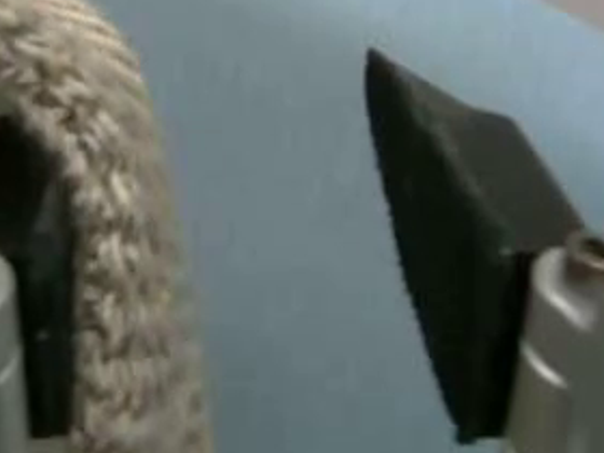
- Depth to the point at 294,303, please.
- Maybe 430 mm.
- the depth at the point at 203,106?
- 392 mm from the camera.
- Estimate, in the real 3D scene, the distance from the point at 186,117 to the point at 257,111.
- It's about 41 mm.
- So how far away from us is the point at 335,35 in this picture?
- The camera is 384 mm from the point at 335,35.
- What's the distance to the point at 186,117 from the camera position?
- Around 395 mm.
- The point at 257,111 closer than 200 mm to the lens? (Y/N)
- N
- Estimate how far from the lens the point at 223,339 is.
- 440 mm.
